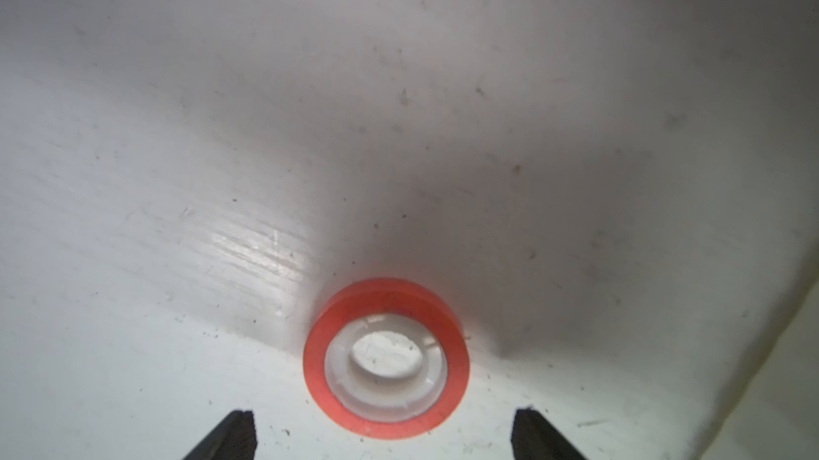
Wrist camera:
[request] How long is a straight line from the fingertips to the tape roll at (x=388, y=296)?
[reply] 1.4 in.
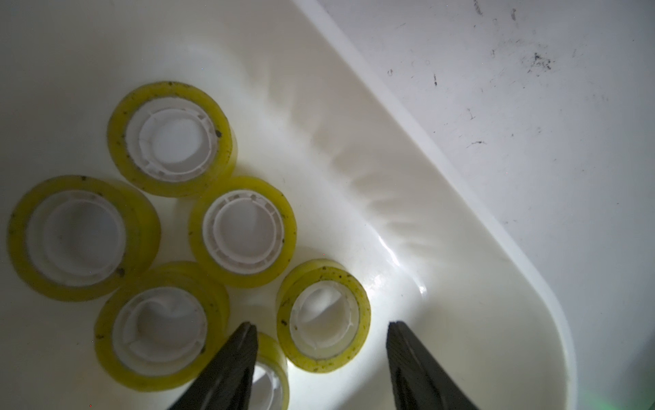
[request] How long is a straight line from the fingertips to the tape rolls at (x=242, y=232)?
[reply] 2.2 in.
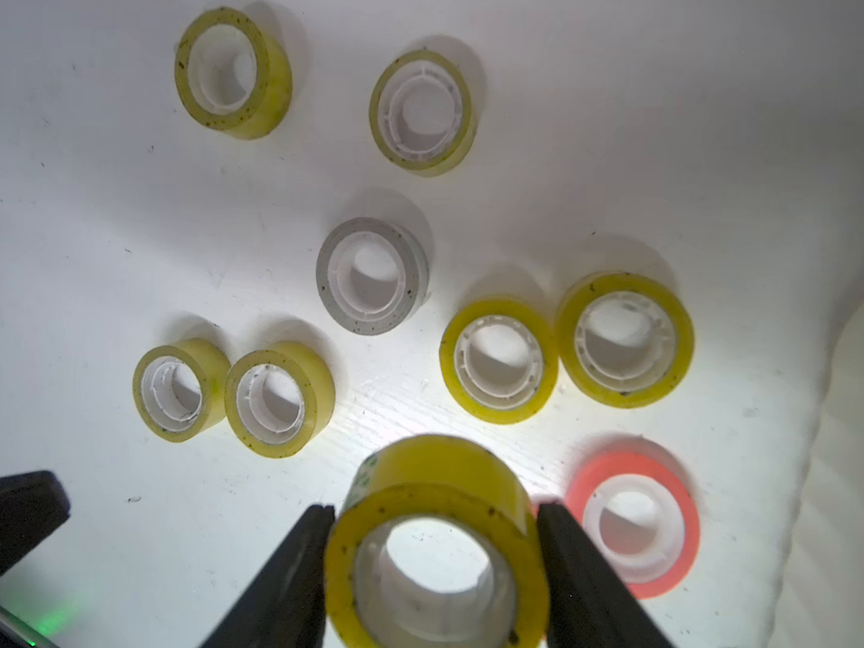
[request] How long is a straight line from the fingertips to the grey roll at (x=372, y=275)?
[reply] 4.3 in.
